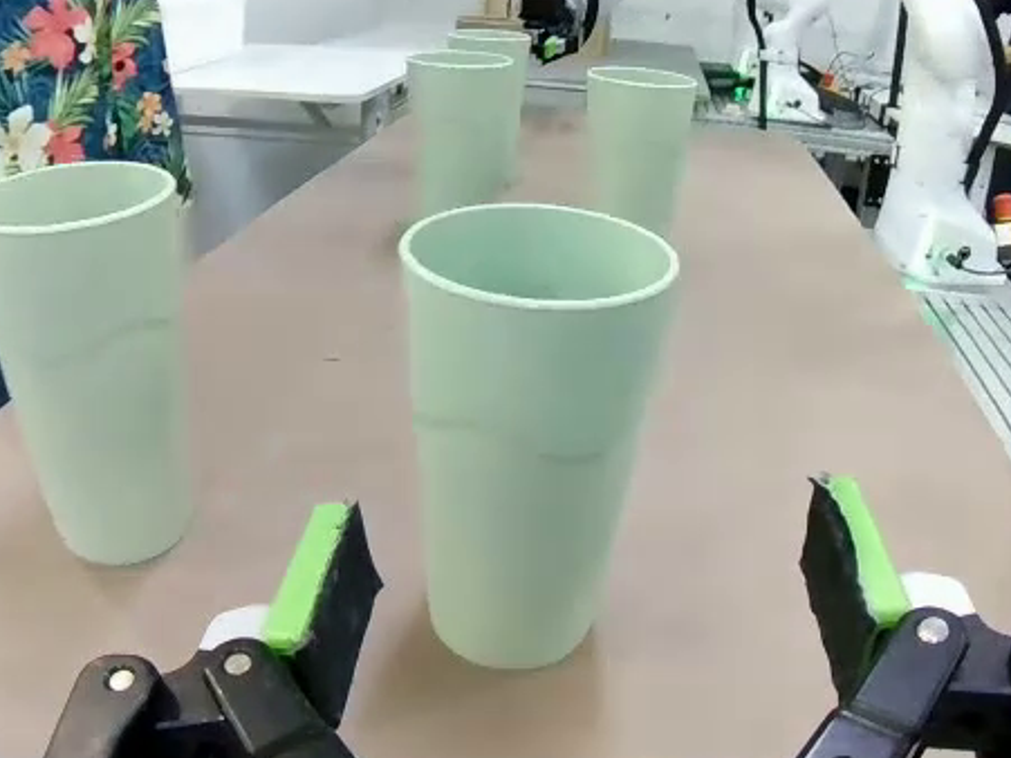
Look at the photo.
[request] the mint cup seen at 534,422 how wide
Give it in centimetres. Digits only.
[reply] 7.1
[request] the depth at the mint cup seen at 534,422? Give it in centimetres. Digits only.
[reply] 23.8
